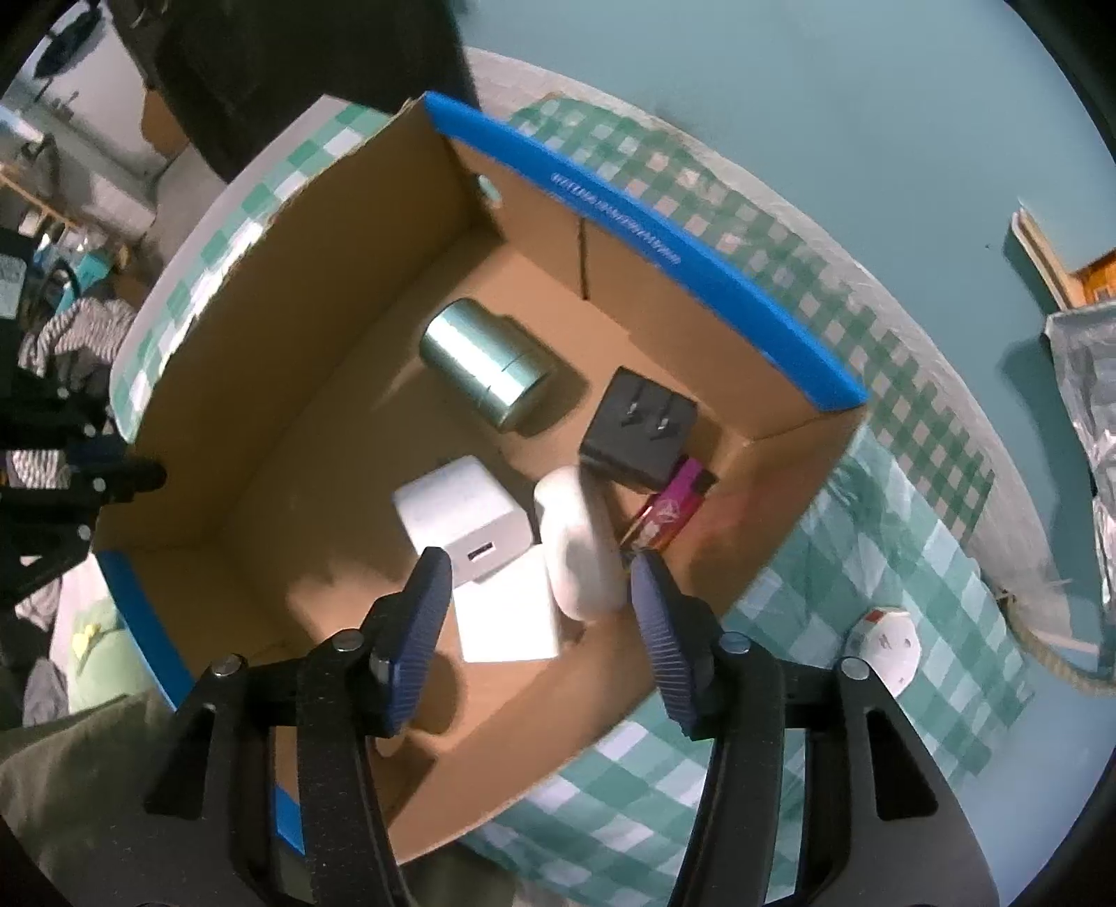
Seen from the camera, the white charger at column 459, row 511 lies at a depth of 183 mm.
A gripper closing on the white charger at column 459, row 511 needs an opening of about 48 mm.
